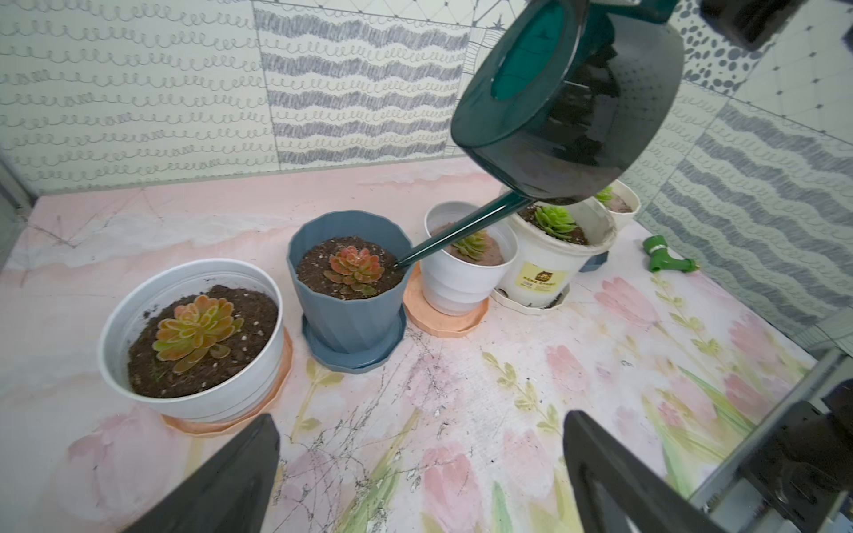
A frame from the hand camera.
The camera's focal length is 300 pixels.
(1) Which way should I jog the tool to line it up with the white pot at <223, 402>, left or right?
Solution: Left.
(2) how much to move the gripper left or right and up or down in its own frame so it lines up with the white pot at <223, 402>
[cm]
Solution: Left 16.1 cm and down 12.0 cm.
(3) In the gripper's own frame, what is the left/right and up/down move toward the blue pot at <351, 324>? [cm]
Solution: Left 7.2 cm and down 10.8 cm.
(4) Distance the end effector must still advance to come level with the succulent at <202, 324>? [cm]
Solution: 14.0 cm.
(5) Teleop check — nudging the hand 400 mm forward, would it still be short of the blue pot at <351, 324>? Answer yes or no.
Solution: No.
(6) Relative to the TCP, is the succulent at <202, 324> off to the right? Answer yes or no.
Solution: No.
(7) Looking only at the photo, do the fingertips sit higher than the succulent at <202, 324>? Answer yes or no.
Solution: No.
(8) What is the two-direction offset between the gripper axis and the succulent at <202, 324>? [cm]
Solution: Left 18.4 cm and down 7.2 cm.
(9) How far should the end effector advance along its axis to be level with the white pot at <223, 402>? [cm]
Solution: 10.7 cm.
